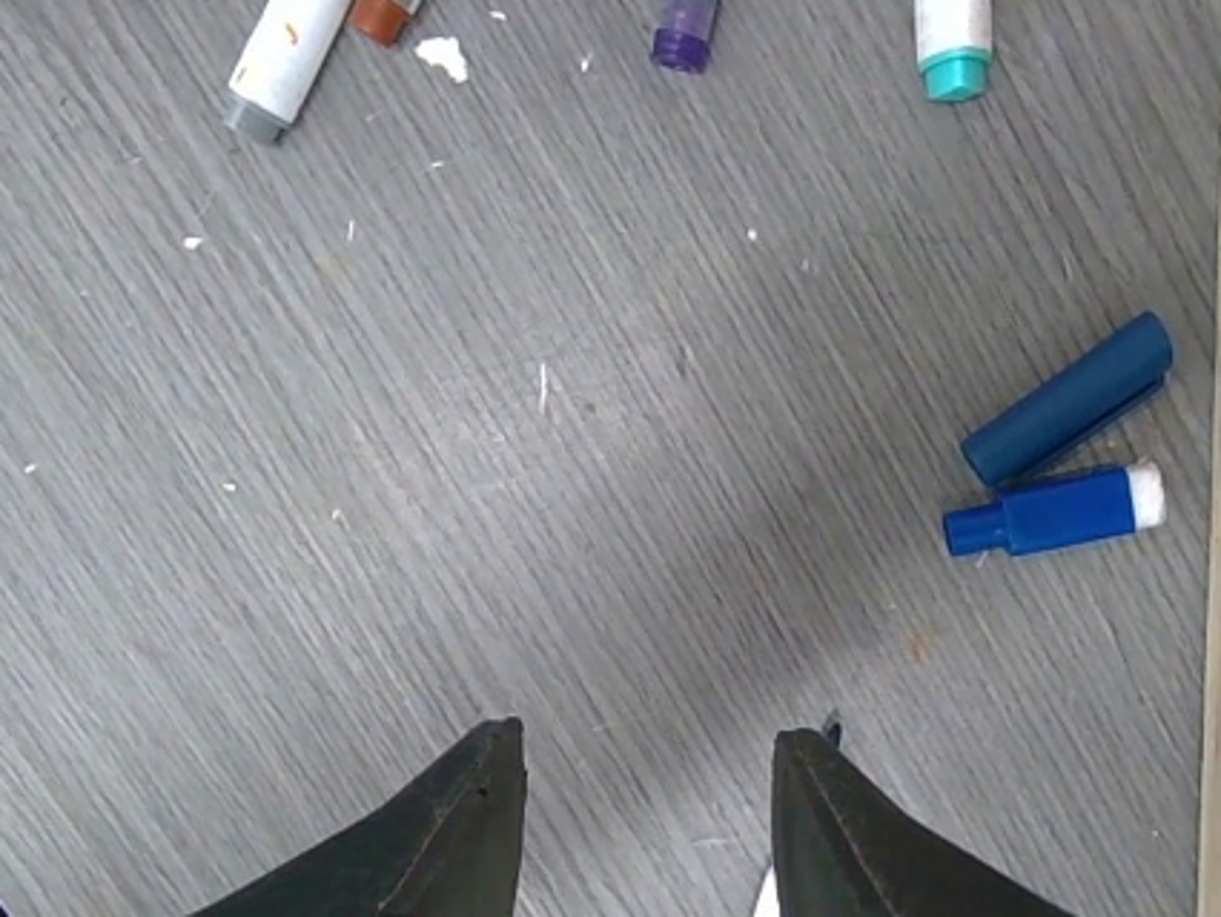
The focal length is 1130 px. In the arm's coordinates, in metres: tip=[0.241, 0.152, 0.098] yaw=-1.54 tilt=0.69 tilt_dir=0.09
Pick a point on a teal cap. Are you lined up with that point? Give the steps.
Teal cap: pixel (953, 73)
Going straight down, the gripper lands at: (672, 620)
Offset right in the image ≈ 0.050 m
Offset up in the image ≈ 0.103 m
Image right, in the arm's axes = (cos(yaw), sin(yaw)) = (cos(-1.54), sin(-1.54)) = (0.031, -1.000)
Image up, in the arm's axes = (-sin(yaw), cos(yaw)) = (1.000, 0.031)
Move = offset right × image right + offset up × image up = 0.050 × (0.031, -1.000) + 0.103 × (1.000, 0.031) = (0.105, -0.047) m
New position = tip + move = (0.241, 0.152) + (0.105, -0.047) = (0.346, 0.105) m
Length of the move = √(0.105² + (-0.047)²) = 0.115 m
Lined up (within 0.02 m)? 0.115 ≥ 0.02, so no
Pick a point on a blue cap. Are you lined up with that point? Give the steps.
Blue cap: pixel (1119, 373)
Going straight down, the gripper lands at: (672, 620)
Offset right in the image ≈ 0.084 m
Offset up in the image ≈ 0.050 m
Image right, in the arm's axes = (cos(yaw), sin(yaw)) = (cos(-1.54), sin(-1.54)) = (0.031, -1.000)
Image up, in the arm's axes = (-sin(yaw), cos(yaw)) = (1.000, 0.031)
Move = offset right × image right + offset up × image up = 0.084 × (0.031, -1.000) + 0.050 × (1.000, 0.031) = (0.053, -0.082) m
New position = tip + move = (0.241, 0.152) + (0.053, -0.082) = (0.294, 0.070) m
Length of the move = √(0.053² + (-0.082)²) = 0.098 m
Lined up (within 0.02 m)? 0.098 ≥ 0.02, so no
